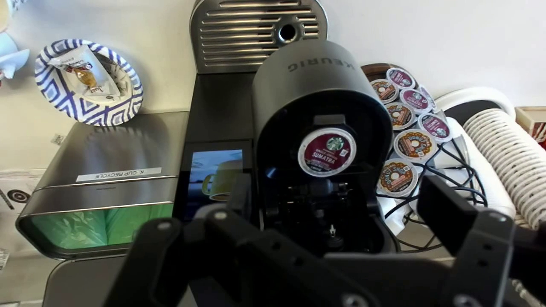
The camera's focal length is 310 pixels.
* **3D distance between the steel bin at (124, 149) and the dark coffee machine at (306, 72):** 369 mm
* **the round pod physical width:** 50 mm
* **the dark coffee machine-the steel bin closer to camera:** the dark coffee machine
* **camera range to the round pod:** 264 mm
